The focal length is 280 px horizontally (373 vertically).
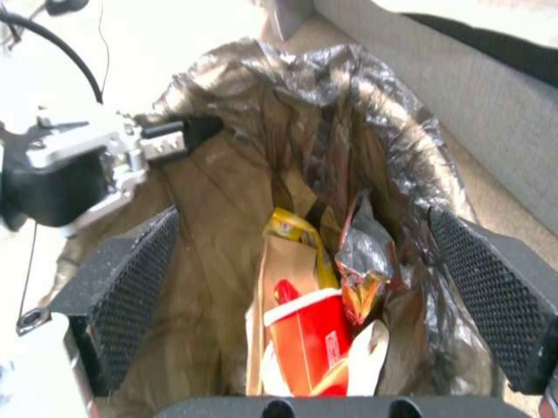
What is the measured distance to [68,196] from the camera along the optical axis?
18.8cm

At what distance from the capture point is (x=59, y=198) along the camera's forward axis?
0.603 ft

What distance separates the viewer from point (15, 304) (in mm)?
628

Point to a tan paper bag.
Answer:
[285, 261]

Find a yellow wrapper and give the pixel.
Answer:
(293, 228)

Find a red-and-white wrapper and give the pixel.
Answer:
(306, 342)
